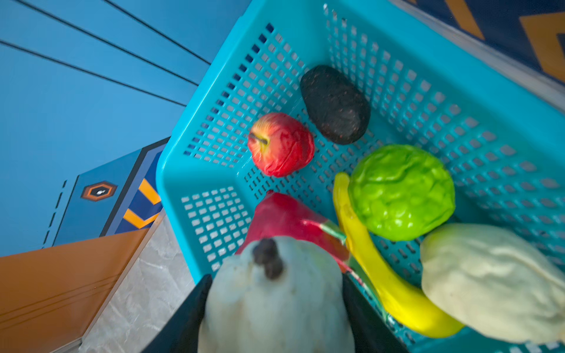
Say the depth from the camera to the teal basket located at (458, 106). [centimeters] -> 11.3
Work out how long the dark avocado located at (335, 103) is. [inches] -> 3.3
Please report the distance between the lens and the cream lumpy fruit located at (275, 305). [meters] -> 0.066
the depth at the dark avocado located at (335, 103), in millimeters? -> 182
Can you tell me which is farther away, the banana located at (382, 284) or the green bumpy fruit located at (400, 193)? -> banana
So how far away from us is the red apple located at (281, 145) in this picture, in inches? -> 7.7
